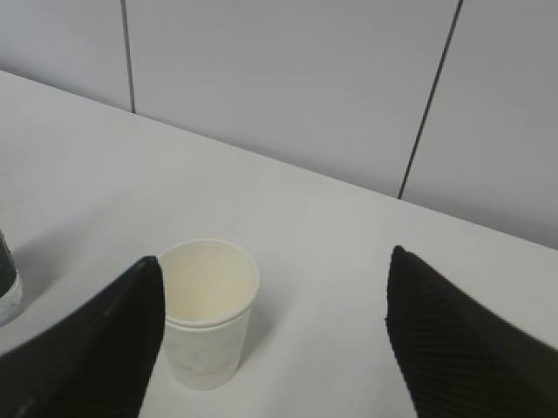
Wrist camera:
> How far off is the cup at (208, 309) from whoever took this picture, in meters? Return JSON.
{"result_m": 0.317}
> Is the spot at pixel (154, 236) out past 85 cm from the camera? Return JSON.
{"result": false}
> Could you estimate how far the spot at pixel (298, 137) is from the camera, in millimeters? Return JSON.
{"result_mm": 559}
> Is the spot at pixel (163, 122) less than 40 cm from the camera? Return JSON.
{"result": false}
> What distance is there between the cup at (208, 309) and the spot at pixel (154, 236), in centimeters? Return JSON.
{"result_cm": 14.4}
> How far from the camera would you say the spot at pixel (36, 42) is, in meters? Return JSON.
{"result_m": 0.667}
